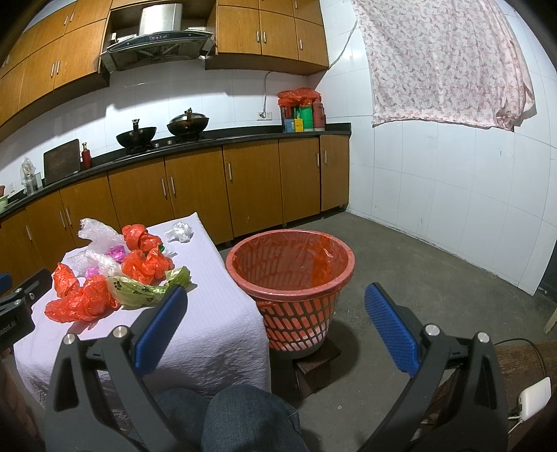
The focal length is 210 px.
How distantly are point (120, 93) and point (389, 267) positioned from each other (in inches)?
94.69

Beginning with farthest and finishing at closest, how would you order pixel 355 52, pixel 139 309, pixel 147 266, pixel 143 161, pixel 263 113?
pixel 263 113
pixel 355 52
pixel 143 161
pixel 147 266
pixel 139 309

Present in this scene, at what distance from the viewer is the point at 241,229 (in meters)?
1.53

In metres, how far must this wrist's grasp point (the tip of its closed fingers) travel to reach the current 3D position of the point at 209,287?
0.28

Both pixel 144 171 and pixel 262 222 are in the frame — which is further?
pixel 262 222

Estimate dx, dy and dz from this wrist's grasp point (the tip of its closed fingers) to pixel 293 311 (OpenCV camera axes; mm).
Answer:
(29, 122, 247)

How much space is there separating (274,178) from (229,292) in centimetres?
127.0

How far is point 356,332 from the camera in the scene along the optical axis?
776mm

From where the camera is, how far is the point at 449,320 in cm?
68.6

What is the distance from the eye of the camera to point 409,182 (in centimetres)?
137.2

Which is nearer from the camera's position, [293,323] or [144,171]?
[293,323]

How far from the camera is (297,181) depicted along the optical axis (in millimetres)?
1632

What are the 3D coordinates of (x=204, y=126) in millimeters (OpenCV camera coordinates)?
(-528, -727, 1363)

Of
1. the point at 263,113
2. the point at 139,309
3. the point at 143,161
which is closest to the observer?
the point at 139,309

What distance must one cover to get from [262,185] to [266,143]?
0.30 metres

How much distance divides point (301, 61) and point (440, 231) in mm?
1826

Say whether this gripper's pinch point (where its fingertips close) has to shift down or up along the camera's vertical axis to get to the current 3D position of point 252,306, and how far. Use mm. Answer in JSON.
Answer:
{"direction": "down", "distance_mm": 90}

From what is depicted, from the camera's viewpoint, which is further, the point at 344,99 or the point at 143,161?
the point at 344,99

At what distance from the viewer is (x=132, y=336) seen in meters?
0.06

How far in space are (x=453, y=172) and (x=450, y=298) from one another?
808mm

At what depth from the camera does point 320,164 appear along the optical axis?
169.0 centimetres

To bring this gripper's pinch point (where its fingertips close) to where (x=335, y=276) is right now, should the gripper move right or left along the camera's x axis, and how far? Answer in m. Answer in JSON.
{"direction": "right", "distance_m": 0.142}

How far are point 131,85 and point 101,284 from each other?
1.81 m

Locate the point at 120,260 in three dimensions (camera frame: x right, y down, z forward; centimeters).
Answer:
(-36.7, 7.9, 40.0)

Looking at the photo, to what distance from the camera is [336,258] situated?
50.6 cm

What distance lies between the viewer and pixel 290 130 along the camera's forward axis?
184.8cm

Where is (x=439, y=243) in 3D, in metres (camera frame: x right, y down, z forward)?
(1.200, 0.126, 1.242)
